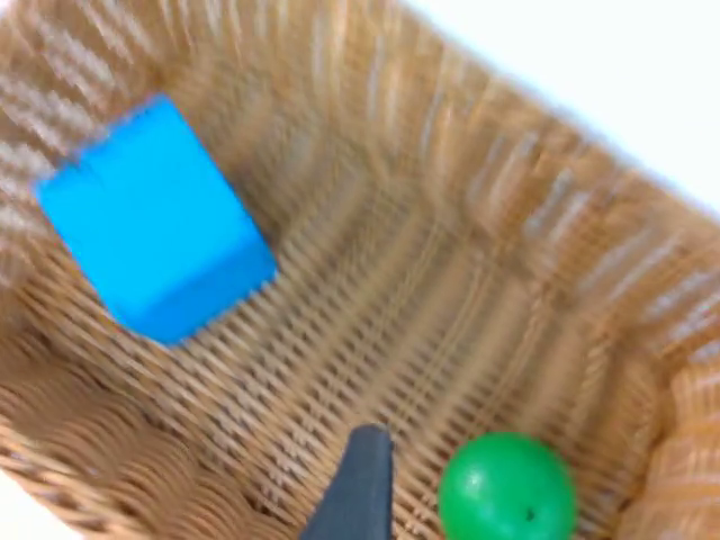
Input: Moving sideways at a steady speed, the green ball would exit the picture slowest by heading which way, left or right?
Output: left
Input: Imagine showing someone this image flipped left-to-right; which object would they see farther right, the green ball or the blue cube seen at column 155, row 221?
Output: the blue cube
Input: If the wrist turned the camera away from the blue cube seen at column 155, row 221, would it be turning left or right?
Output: right
